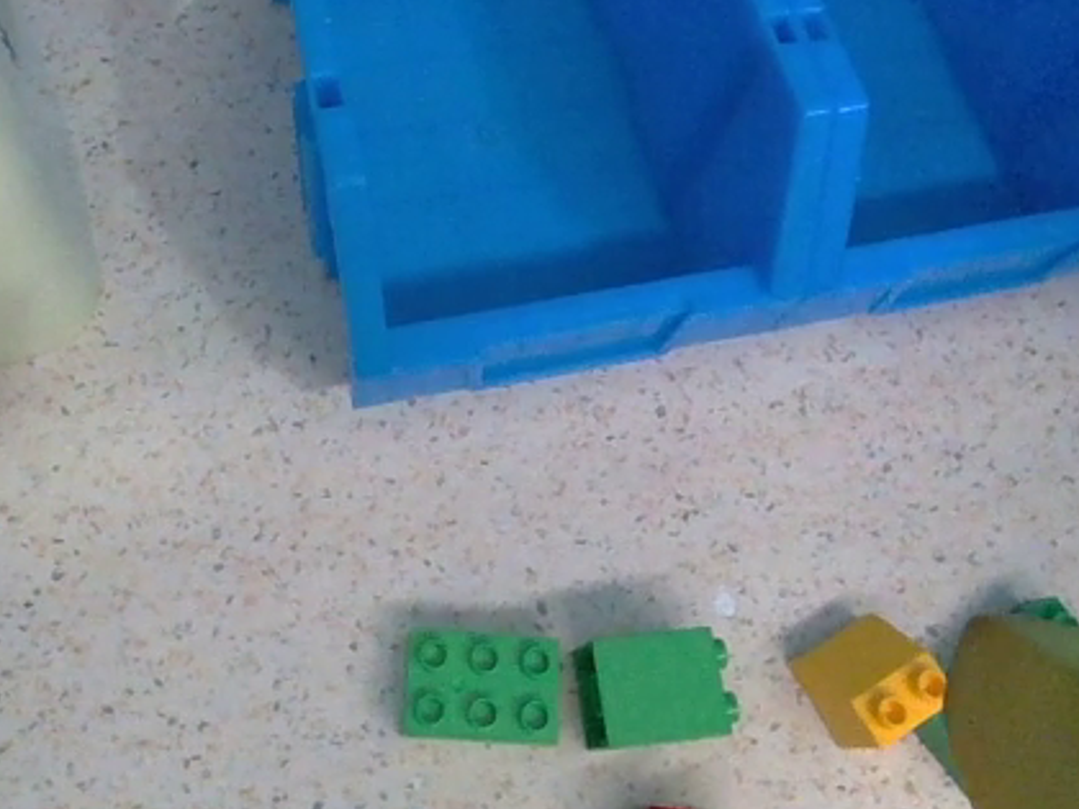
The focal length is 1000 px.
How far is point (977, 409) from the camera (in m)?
0.381
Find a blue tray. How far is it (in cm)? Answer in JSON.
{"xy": [728, 8], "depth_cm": 33.1}
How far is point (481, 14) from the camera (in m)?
0.438
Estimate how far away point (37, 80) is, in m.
0.344
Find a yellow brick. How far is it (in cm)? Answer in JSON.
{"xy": [872, 681], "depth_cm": 31.0}
